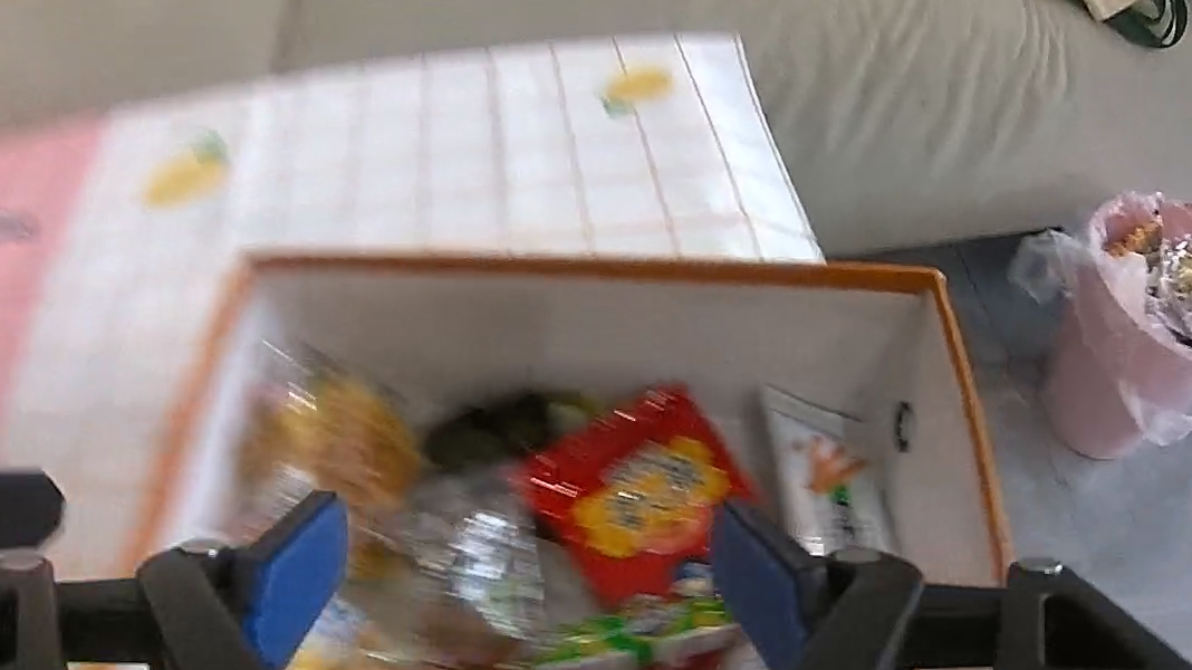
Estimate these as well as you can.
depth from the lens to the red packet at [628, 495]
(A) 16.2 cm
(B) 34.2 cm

(B)

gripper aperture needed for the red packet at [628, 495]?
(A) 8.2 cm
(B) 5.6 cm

(A)

